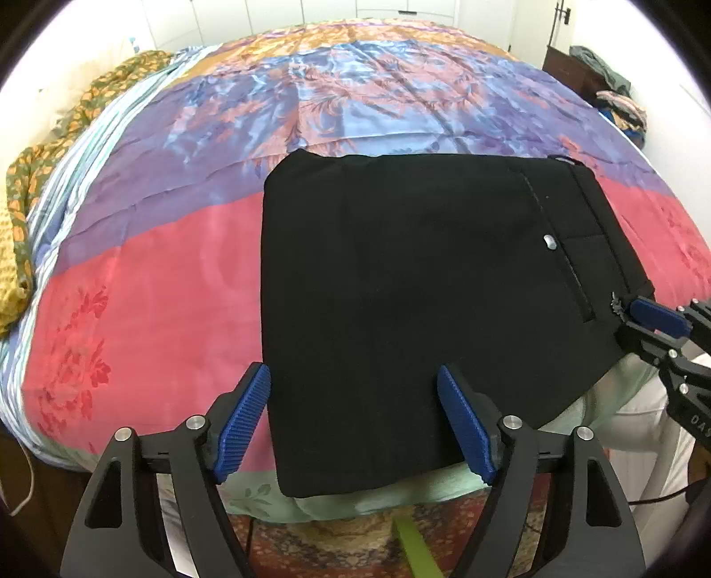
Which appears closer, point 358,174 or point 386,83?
point 358,174

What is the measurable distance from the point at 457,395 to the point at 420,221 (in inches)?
4.35

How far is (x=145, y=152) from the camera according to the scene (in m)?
0.336

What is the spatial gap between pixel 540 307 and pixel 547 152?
12.34 inches

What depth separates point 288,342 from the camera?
134mm

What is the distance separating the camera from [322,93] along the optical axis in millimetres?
363

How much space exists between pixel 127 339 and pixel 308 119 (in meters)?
0.349

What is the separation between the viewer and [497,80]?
0.396 meters

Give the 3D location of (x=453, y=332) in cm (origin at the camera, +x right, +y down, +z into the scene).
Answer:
(5.1, 1.9, 13.2)

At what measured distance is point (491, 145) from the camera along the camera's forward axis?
28.7cm

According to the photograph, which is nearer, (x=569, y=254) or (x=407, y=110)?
(x=569, y=254)

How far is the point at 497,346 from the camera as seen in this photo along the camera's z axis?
0.127 m

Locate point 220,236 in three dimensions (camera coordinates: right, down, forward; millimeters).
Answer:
(-125, -55, 233)

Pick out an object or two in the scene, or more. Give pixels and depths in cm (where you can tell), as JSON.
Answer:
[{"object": "small button", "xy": [550, 242], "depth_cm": 15.1}, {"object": "yellow-green patterned cloth", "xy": [27, 186]}, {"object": "patterned rug", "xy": [337, 542]}, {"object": "black pants", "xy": [423, 285], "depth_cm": 14.3}, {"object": "bedspread", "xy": [146, 275], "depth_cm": 21.7}]

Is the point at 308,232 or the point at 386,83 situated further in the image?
the point at 386,83

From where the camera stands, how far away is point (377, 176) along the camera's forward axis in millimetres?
187

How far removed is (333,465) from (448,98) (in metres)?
0.495

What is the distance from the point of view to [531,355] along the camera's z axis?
122mm
